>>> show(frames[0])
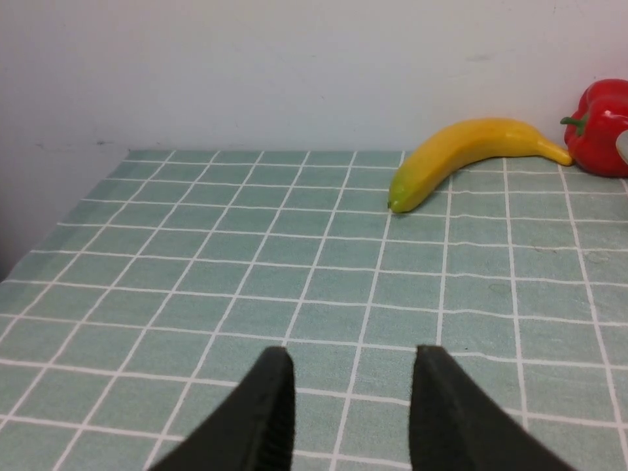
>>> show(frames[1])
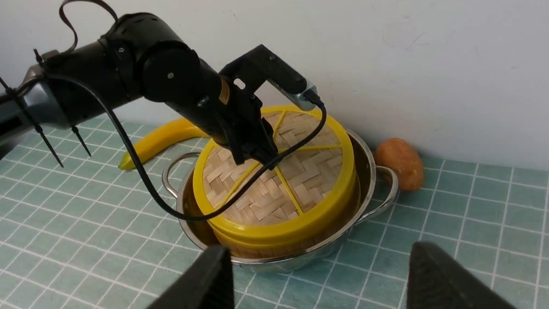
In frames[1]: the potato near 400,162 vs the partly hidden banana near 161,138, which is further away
The partly hidden banana
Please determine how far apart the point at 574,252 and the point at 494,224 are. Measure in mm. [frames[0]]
64 mm
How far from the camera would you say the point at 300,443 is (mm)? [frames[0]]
302 mm
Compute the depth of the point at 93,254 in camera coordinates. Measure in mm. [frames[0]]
473 mm
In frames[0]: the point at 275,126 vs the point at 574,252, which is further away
The point at 275,126
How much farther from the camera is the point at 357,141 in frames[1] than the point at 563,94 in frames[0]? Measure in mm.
185 mm
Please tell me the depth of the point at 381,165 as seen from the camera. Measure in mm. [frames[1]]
706 mm
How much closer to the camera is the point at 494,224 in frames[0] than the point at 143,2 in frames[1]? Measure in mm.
323 mm
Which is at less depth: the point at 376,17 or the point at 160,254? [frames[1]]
The point at 376,17
